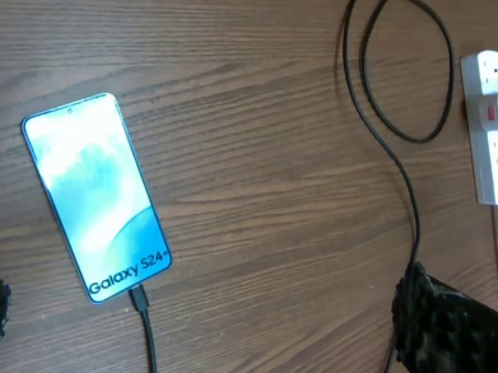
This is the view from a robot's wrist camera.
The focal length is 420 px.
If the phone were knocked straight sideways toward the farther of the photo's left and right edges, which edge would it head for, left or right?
right
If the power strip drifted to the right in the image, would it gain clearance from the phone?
yes
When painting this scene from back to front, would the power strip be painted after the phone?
no
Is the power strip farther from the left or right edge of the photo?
left
